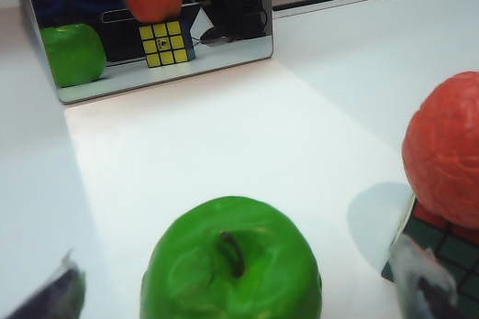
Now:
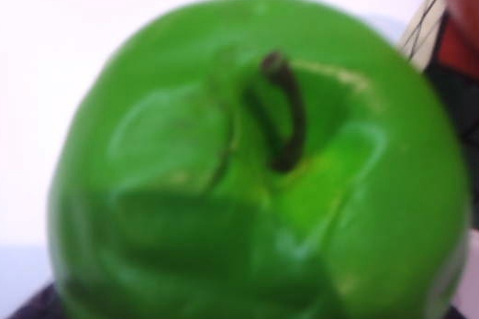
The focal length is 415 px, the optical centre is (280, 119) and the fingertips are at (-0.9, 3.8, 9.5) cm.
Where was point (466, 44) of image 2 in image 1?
[426, 208]
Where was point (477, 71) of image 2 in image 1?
[431, 220]
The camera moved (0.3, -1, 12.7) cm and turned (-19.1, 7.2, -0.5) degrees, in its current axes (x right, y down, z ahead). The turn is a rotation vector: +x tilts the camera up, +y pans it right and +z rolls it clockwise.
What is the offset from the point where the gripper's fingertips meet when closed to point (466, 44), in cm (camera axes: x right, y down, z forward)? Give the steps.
In image 1: (426, 208)
Lens distortion: small
With the camera's turn undone = (426, 208) rotated by (19.1, -7.2, 0.5) degrees = (367, 68)
Shift in x = 367 - 466 = -99 px
Pixels from centre = 367 - 280 = 87 px
Depth = (focal length * move right - pixels from centre * move ahead) / shift = (415 * 0.3 - 87 * 12.7) / (-99) = (124.5 - 1104.9) / (-99) = -980.4 / (-99) = 9.9 cm
Right of the camera = (x - centre x) * depth / focal length = (466 - 280) * 9.9 / 415 = 4.4 cm
Down from the camera = (y - centre y) * depth / focal length = (44 - 119) * 9.9 / 415 = -1.8 cm
Offset = (right, down, depth) - fingertips = (4.4, -1.8, 9.9) - (-0.9, 3.8, 9.5) = (5.3, -5.6, 0.4) cm
Would the fingertips close on that exact spot? no
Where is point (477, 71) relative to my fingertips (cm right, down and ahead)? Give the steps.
In image 1: (431, 220)
Lens distortion: small
With the camera's turn undone = (431, 220) rotated by (19.1, -7.2, 0.5) degrees = (371, 79)
Shift in x = 371 - 477 = -106 px
Pixels from centre = 371 - 280 = 91 px
Depth = (focal length * move right - pixels from centre * move ahead) / shift = (415 * 0.3 - 91 * 12.7) / (-106) = (124.5 - 1155.7) / (-106) = -1031.2 / (-106) = 9.7 cm
Right of the camera = (x - centre x) * depth / focal length = (477 - 280) * 9.7 / 415 = 4.6 cm
Down from the camera = (y - centre y) * depth / focal length = (71 - 119) * 9.7 / 415 = -1.1 cm
Offset = (right, down, depth) - fingertips = (4.6, -1.1, 9.7) - (-0.9, 3.8, 9.5) = (5.5, -4.9, 0.2) cm
Would the fingertips close on that exact spot? no
